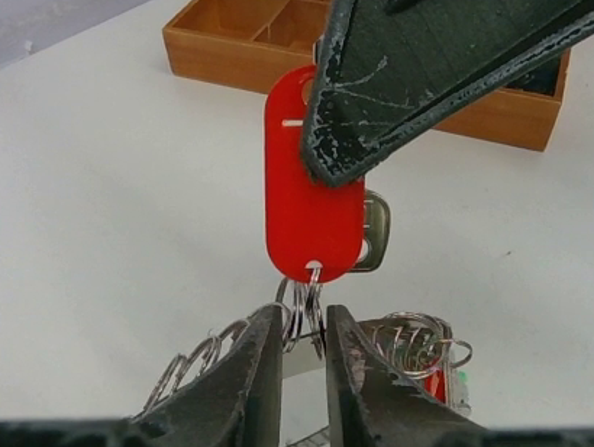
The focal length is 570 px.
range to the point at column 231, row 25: 22.7 in
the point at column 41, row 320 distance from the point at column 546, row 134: 15.6 in
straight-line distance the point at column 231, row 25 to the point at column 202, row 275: 11.8 in
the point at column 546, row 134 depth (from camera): 17.4 in
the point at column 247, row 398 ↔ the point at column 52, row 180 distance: 16.8 in
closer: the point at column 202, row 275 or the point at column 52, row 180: the point at column 202, row 275
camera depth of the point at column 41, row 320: 14.7 in
